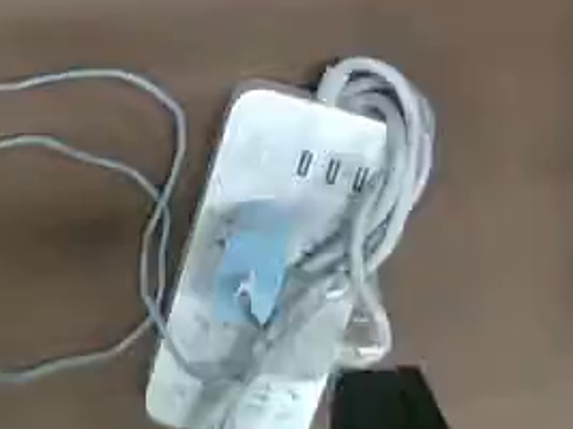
depth of the spot at pixel (134,13)
A) 15.4 centimetres B) 23.9 centimetres C) 37.2 centimetres
C
Is the spot at pixel (486,196) further away from the camera than the shorter white strip at (301,161)?
A) Yes B) No
A
Measure the spot at pixel (123,157) to the shorter white strip at (301,161), straight line.
A) 8.6 centimetres B) 4.3 centimetres
A
How far would I have to move to get from the spot at pixel (211,286) to the spot at pixel (374,232) in a straight line?
A) 17.6 centimetres B) 37.1 centimetres C) 8.3 centimetres D) 78.3 centimetres
C
From the camera, how far is the spot at pixel (374,232)?
A) 39.1 centimetres B) 55.5 centimetres C) 112.0 centimetres D) 78.8 centimetres
A
